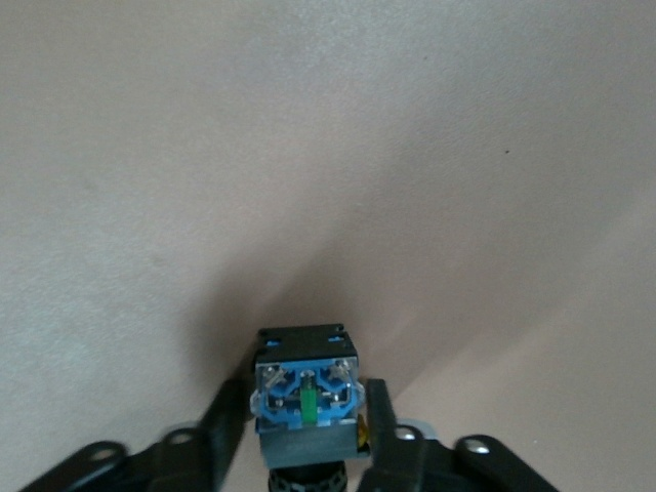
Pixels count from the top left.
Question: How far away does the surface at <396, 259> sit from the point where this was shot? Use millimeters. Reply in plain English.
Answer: Looks like 150 mm.

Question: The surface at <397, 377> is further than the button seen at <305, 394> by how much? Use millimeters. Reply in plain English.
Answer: Looks like 38 mm.

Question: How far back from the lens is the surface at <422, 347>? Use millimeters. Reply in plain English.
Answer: Estimated at 160 mm.

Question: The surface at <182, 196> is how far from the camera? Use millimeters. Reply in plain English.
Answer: It's 134 mm away.

